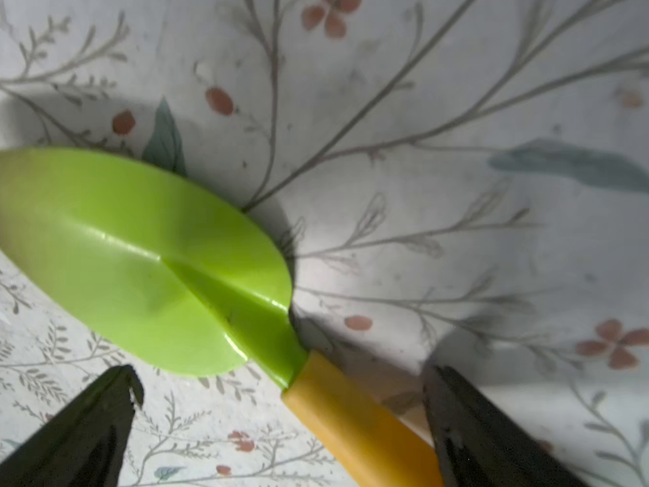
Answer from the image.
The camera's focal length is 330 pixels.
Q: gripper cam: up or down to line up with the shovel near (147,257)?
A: up
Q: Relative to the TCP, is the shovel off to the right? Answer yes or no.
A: no
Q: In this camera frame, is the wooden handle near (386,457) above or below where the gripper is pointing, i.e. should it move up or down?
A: down
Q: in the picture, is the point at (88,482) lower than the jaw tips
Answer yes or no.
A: yes
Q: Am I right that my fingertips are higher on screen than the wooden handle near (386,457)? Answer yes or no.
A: yes
